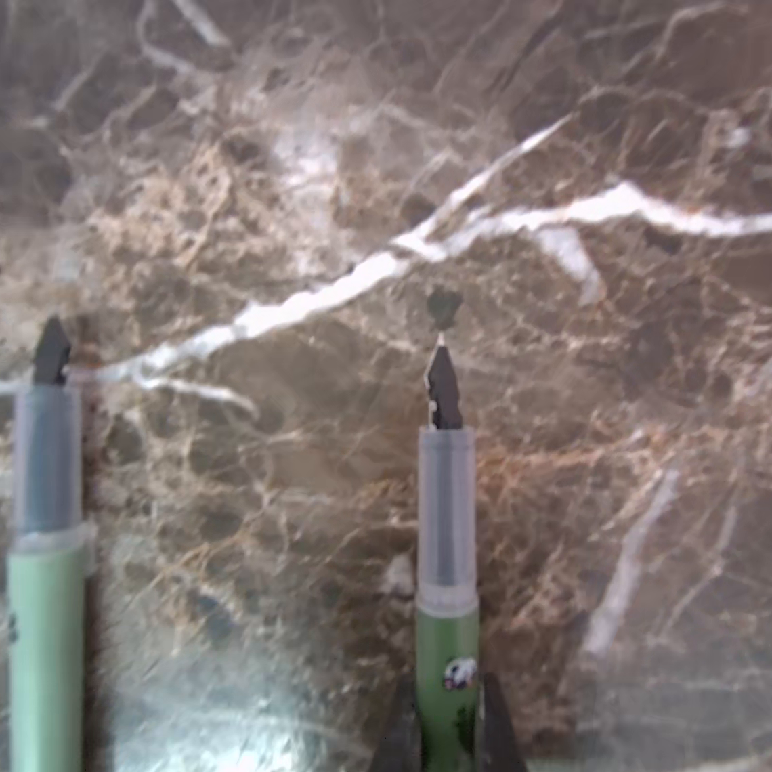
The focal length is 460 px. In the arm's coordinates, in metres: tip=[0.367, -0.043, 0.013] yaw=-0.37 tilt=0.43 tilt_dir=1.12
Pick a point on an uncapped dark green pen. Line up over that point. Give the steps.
Uncapped dark green pen: at (447, 633)
Spot straight below the gripper: (463, 670)
Gap right in the picture ~ -0.004 m
Gap up in the picture ~ 0.013 m
Picture right, in the arm's axes = (cos(yaw), sin(yaw)) = (cos(-0.37), sin(-0.37)) = (0.932, -0.362)
Picture up, in the arm's axes = (-sin(yaw), cos(yaw)) = (0.362, 0.932)
Move = gap right * picture right + gap up * picture up = -0.004 * (0.932, -0.362) + 0.013 * (0.362, 0.932) = (0.001, 0.014) m
Target = tip + move = (0.367, -0.043) + (0.001, 0.014) = (0.368, -0.029) m
Length of the move = sqrt(0.001**2 + 0.014**2) = 0.014 m
Lined up before moving (within 0.02 m)? 0.014 < 0.02, so yes
